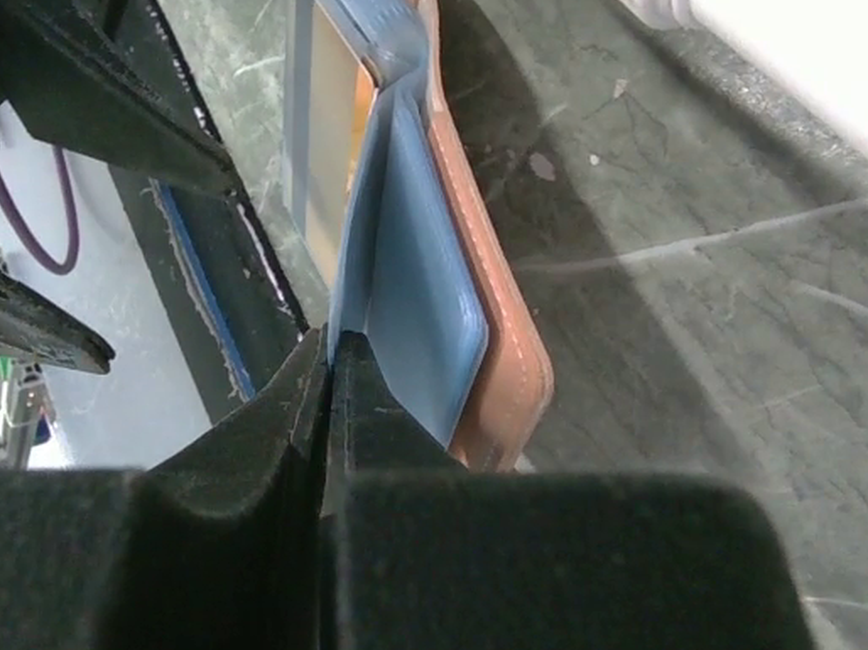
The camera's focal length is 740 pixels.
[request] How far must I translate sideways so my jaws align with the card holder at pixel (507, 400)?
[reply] 0.029 metres right, roughly.
